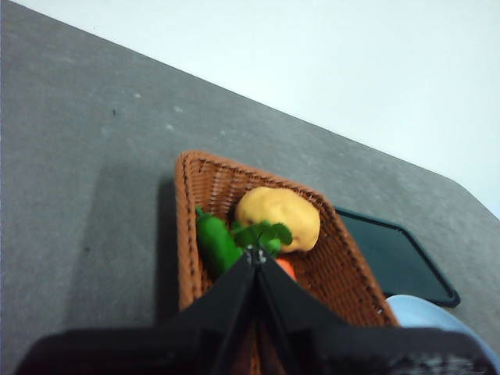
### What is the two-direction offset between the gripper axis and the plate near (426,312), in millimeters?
206 mm to the right, 220 mm down

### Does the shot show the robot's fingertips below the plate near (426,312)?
No

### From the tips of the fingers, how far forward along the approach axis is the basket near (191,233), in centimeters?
13.4 cm

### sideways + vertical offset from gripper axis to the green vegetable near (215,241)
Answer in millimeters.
35 mm to the left, 78 mm down

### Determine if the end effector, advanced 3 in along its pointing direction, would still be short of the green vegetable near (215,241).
Yes

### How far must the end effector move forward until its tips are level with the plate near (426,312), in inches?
9.2 in

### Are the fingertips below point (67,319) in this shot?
No

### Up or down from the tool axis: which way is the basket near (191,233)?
Down

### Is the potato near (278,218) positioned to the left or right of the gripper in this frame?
Right

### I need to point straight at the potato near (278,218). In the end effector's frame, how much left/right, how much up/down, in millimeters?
22 mm to the right, 77 mm down

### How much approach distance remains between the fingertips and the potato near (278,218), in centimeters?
19.8 cm

